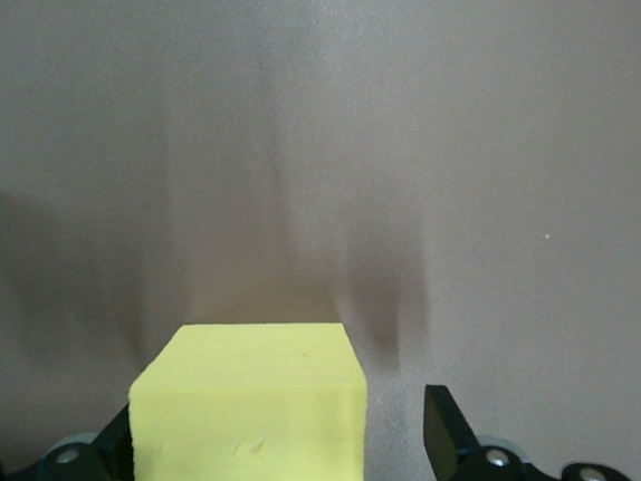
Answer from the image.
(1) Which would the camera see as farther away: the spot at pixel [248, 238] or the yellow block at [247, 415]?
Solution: The spot at pixel [248, 238]
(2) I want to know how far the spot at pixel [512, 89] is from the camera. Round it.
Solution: 17 centimetres
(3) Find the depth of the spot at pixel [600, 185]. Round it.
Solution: 18 centimetres
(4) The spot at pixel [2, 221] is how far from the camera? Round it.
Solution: 16 centimetres
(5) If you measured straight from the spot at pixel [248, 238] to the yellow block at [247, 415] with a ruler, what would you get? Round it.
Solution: 7 centimetres
